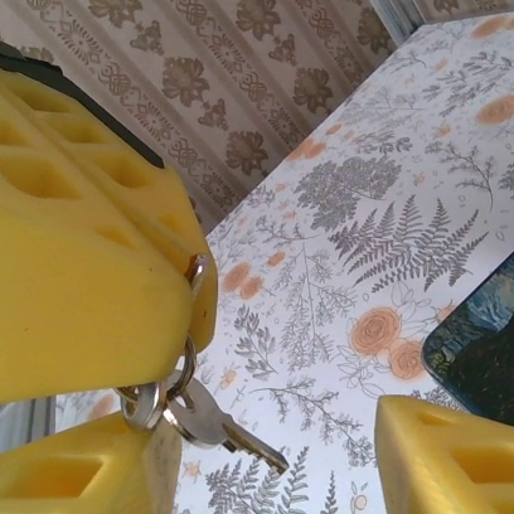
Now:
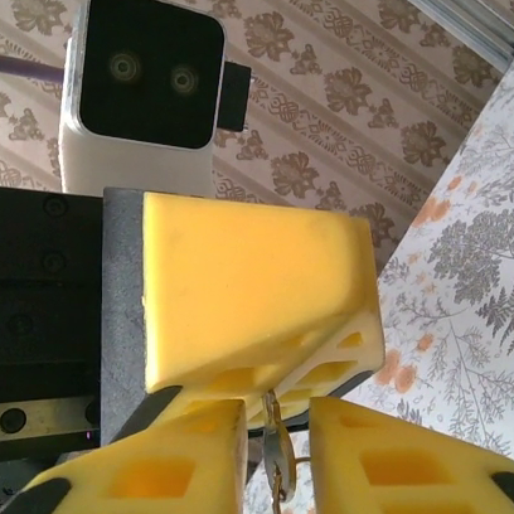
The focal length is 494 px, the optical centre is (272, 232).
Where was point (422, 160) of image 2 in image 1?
[308, 104]
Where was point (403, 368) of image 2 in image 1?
[251, 279]
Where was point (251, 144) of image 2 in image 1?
[149, 34]
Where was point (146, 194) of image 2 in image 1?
moved
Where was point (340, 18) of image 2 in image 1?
out of view
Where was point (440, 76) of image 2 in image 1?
[345, 30]
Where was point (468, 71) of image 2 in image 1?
[369, 34]
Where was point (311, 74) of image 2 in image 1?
out of view
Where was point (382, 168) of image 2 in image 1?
[270, 100]
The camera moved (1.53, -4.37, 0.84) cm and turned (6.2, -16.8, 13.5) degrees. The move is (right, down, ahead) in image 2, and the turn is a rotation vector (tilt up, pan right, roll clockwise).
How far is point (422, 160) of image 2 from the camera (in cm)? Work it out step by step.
In image 1: (308, 104)
Lens distortion: small
Without the rotation = (308, 104) rotated by (-6.2, 16.8, -13.5) degrees = (431, 131)
Shift in y = 131 − 160 = -29 px
Pixels from centre = 131 − 232 = -101 px
Depth = (focal length × move down − pixels from centre × move ahead) ÷ shift = (494 × (-4.37) − (-101) × 0.84) ÷ (-29) = (-2158.78 − (-84.84)) ÷ (-29) = -2073.94 ÷ (-29) = 71.5 cm
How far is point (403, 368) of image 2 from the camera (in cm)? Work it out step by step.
In image 1: (251, 279)
Lens distortion: small
Without the rotation = (251, 279) rotated by (-6.2, 16.8, -13.5) degrees = (417, 322)
Shift in y = 322 − 368 = -46 px
Pixels from centre = 322 − 232 = 90 px
Depth = (focal length × move down − pixels from centre × move ahead) ÷ shift = (494 × (-4.37) − 90 × 0.84) ÷ (-46) = (-2158.78 − 75.6) ÷ (-46) = -2234.38 ÷ (-46) = 48.6 cm
